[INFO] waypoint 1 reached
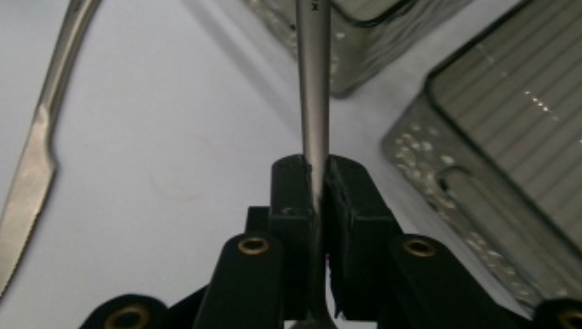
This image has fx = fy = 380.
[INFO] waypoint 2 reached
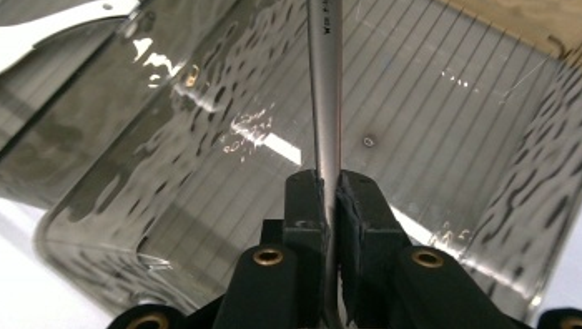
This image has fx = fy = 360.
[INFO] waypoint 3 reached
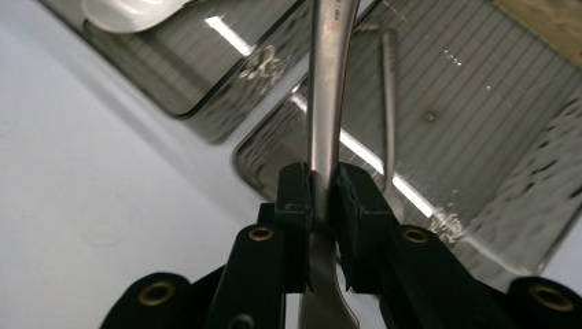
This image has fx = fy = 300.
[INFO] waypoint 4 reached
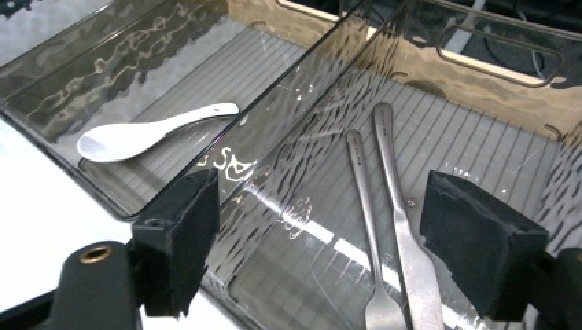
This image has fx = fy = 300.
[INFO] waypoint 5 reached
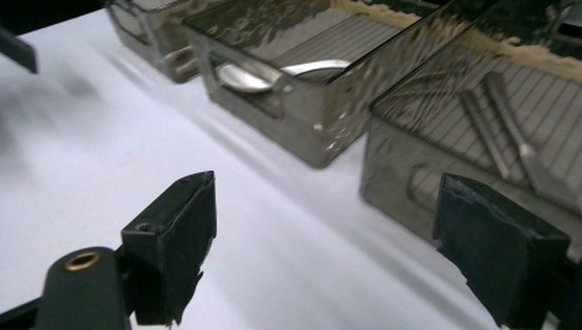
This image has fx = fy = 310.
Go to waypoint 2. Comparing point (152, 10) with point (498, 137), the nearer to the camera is point (152, 10).
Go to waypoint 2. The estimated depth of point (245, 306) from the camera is 5.7 centimeters.
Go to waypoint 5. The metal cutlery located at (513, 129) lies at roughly 24.7 centimeters from the camera.
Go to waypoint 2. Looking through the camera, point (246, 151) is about 21.0 centimeters away.
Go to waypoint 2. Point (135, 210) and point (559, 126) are 20.8 centimeters apart.
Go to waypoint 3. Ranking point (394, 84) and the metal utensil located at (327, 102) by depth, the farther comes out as point (394, 84).
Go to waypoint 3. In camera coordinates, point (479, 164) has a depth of 22.7 centimeters.
